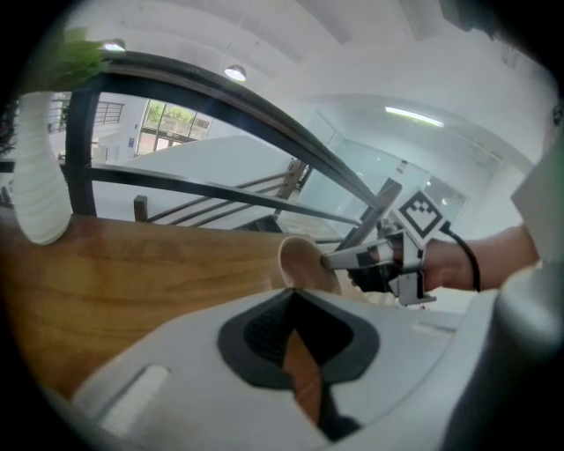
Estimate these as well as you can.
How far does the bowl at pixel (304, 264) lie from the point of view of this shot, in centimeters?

22.2

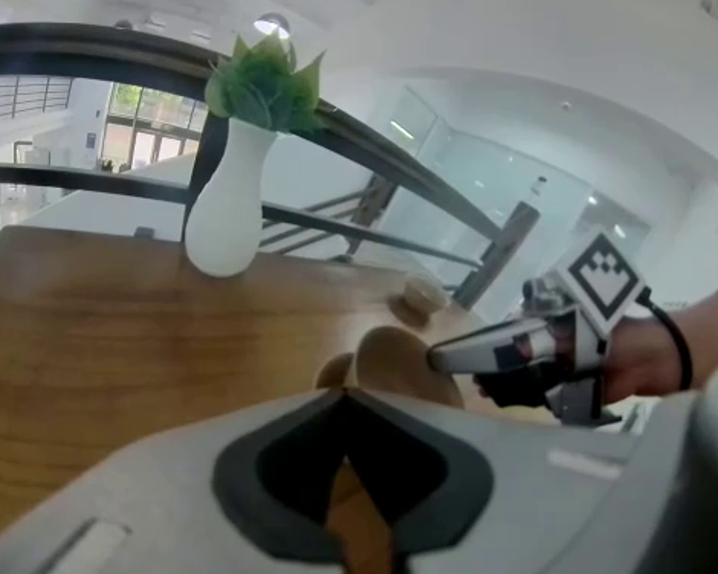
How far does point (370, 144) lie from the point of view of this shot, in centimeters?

44.8

